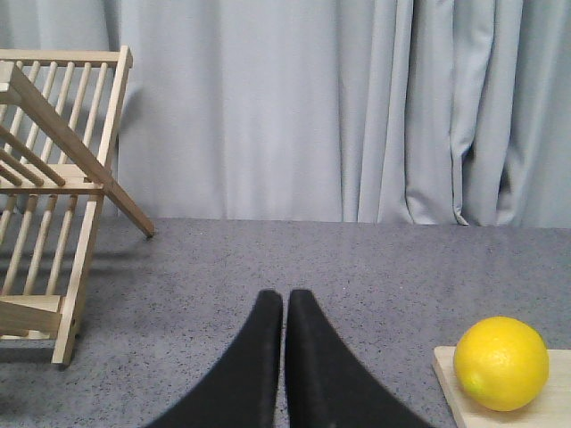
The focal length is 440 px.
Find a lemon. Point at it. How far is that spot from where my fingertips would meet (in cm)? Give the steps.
Where the fingertips would meet: at (284, 321), depth ≈ 11.6 cm
Lemon: at (500, 356), depth ≈ 33.4 cm
Forward = object depth − fingertip depth = 33.4 − 11.6 = 21.8 cm
Right of the fingertips ≈ 16.2 cm
Down from the fingertips ≈ 8.8 cm
Total distance = √(forward² + right² + down²) = √(21.8² + 16.2² + 8.8²) = 28.6 cm
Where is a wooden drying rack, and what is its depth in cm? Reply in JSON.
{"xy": [30, 158], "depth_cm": 40.8}
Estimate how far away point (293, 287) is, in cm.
55.0
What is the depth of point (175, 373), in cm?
41.3
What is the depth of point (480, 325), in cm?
36.5
